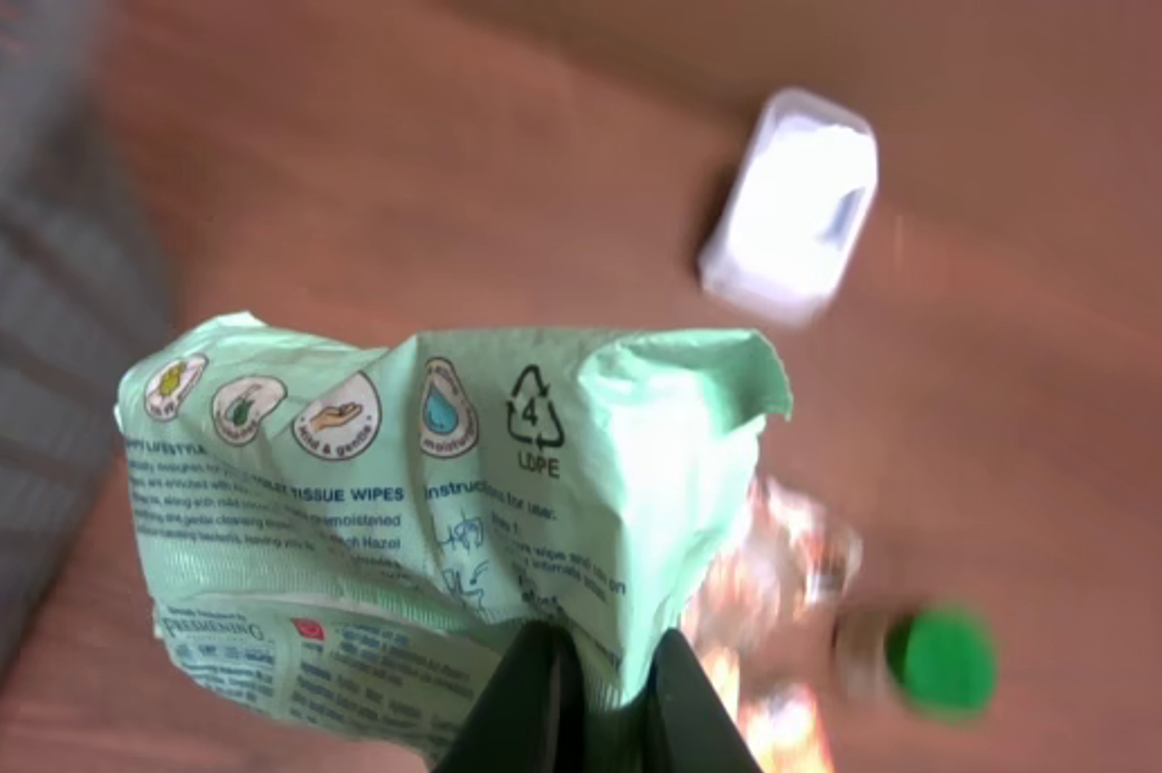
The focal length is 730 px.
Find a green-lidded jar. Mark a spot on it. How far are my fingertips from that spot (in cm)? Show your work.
Where the fingertips would meet: at (592, 665), depth ~ 9.5 cm
Green-lidded jar: at (918, 650), depth ~ 44.6 cm
Ahead = object depth - fingertip depth = 44.6 - 9.5 = 35.1 cm
Right of the fingertips ~ 19.6 cm
Down from the fingertips ~ 11.6 cm
Distance = sqrt(ahead**2 + right**2 + down**2) = sqrt(35.1**2 + 19.6**2 + 11.6**2) = 41.8 cm
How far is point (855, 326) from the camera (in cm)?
59.0
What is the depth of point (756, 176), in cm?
50.9
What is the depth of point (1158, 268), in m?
0.618
